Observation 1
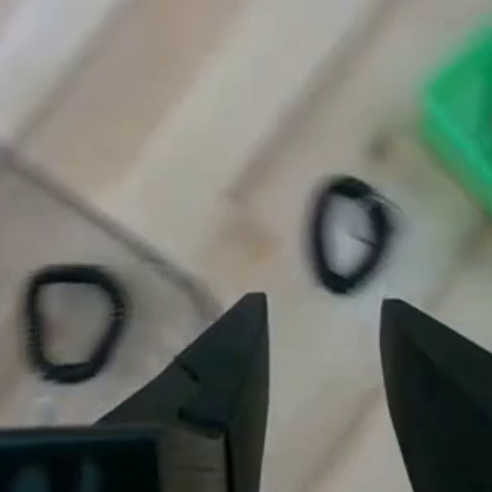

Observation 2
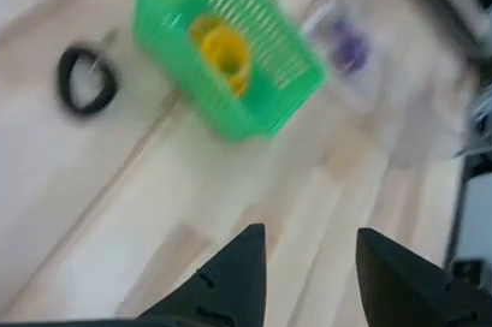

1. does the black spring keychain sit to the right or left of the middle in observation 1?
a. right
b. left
a
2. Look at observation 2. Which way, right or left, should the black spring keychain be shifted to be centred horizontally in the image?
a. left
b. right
b
